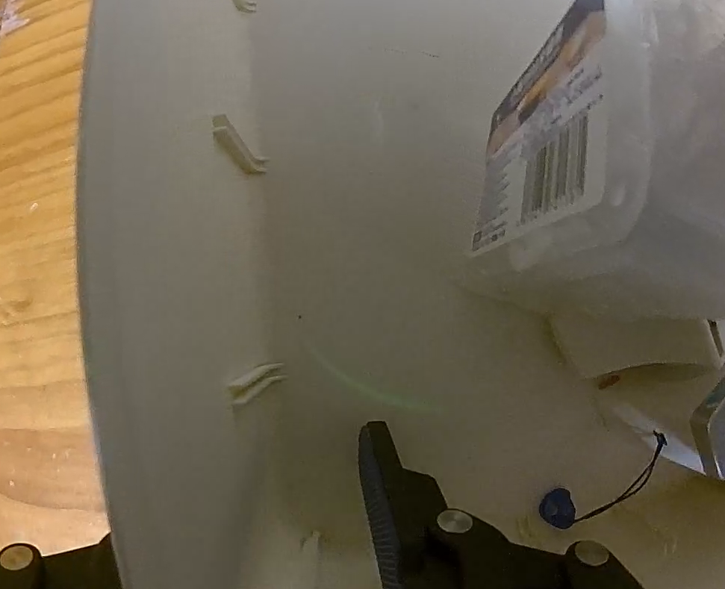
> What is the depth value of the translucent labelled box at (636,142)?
The camera is 4.5 cm from the translucent labelled box at (636,142).
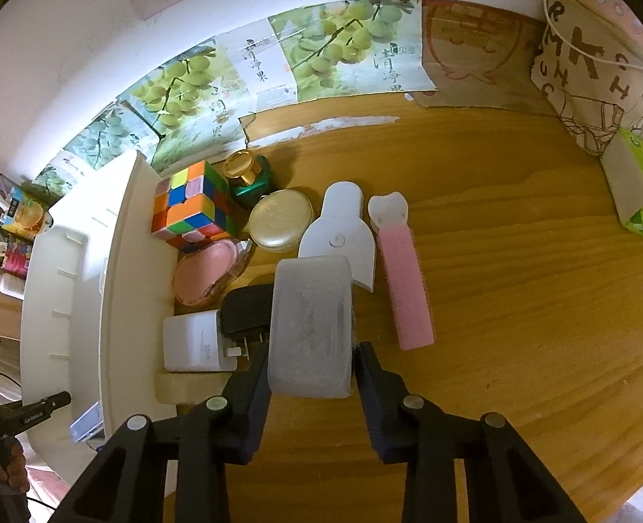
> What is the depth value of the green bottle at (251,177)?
The camera is 21.7 cm from the green bottle at (251,177).
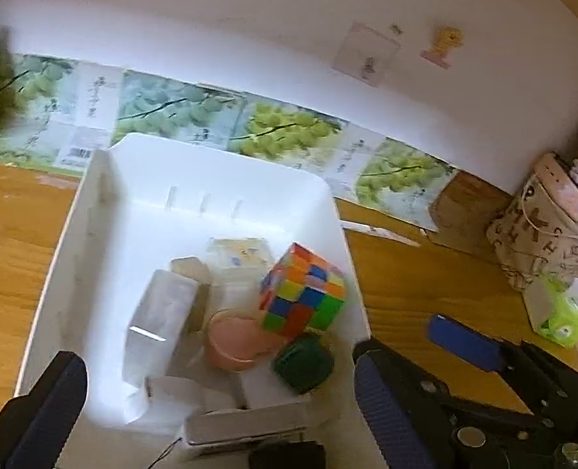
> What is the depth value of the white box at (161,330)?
The camera is 23.4 cm from the white box at (161,330).
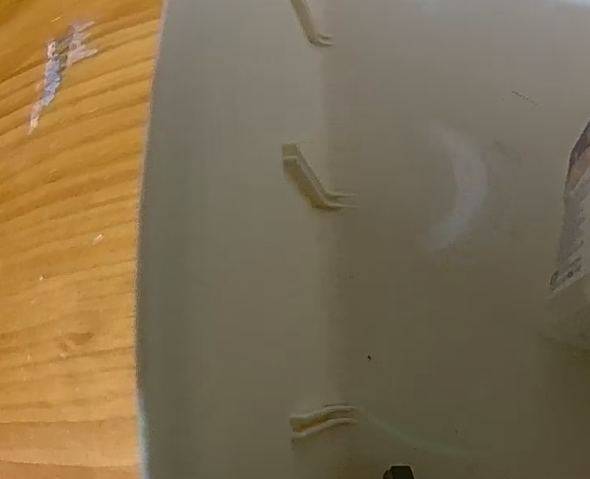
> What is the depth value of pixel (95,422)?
The camera is 14.3 cm from pixel (95,422).
